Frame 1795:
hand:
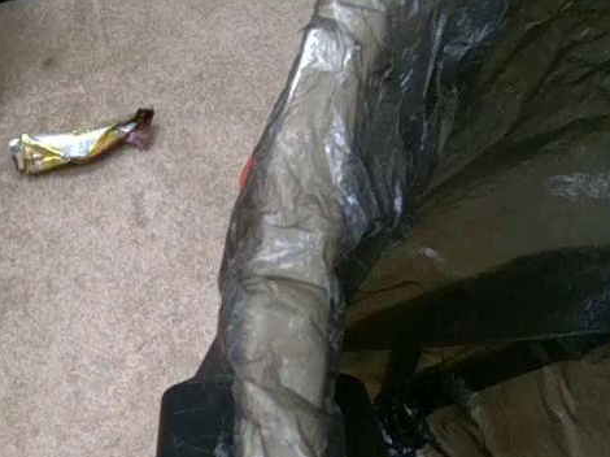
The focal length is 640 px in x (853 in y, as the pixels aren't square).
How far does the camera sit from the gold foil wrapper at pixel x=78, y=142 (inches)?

35.3

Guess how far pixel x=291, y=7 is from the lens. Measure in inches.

43.8

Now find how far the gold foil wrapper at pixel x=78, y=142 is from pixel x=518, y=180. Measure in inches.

30.8

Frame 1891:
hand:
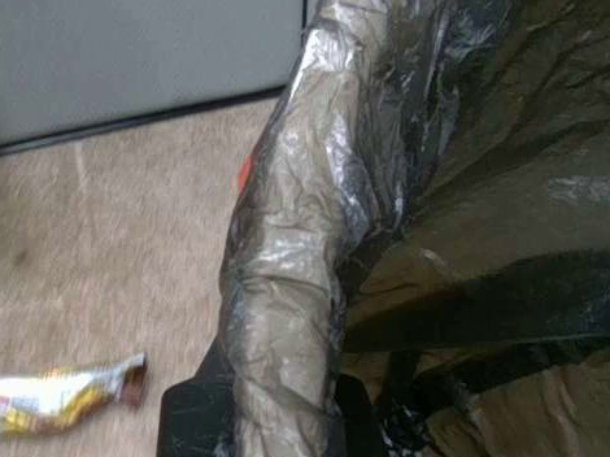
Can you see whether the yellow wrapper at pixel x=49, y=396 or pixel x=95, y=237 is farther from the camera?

pixel x=95, y=237

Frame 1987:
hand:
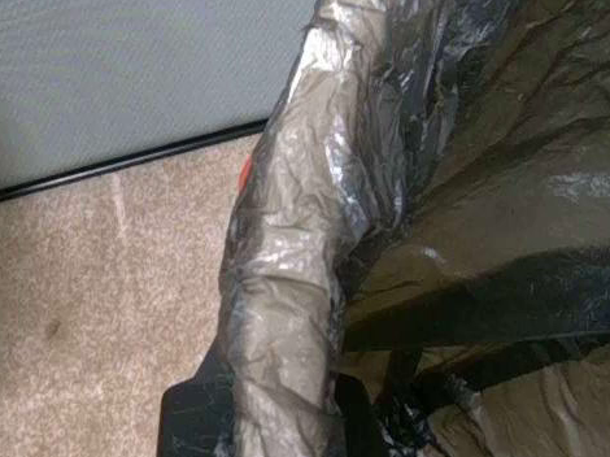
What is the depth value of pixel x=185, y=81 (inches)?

33.2

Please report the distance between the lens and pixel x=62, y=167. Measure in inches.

33.7

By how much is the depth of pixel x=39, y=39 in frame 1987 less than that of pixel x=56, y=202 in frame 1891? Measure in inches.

7.3

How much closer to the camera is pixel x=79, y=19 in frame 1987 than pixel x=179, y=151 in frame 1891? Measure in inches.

10.6

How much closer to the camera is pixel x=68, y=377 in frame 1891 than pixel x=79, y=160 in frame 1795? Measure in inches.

7.2

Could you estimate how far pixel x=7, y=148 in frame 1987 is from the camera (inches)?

31.8

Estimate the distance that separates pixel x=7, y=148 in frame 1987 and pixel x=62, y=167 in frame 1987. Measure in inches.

3.1

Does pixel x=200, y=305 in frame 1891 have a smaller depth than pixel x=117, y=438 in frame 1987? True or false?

False

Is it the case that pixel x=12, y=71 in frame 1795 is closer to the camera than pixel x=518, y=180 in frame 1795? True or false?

False

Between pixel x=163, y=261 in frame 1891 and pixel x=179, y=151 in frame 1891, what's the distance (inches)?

7.7

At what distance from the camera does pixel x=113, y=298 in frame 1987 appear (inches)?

29.5

